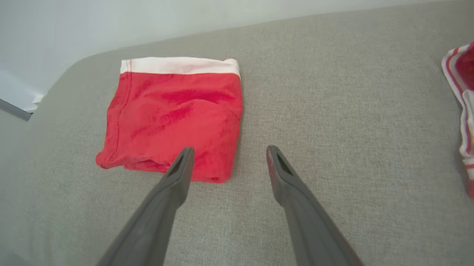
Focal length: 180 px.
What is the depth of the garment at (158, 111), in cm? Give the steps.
True size: about 16.8 cm
Endpoints: (109, 105), (240, 123)
Apparent size = sqrt((240 - 109)^2 + (123 - 105)^2) = 132 px
Distance from the camera = focal length * true size / apparent size = 180 * 16.8 / 132 = 22.9 cm
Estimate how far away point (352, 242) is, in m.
0.153
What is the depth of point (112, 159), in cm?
19.0
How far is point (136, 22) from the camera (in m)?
0.493
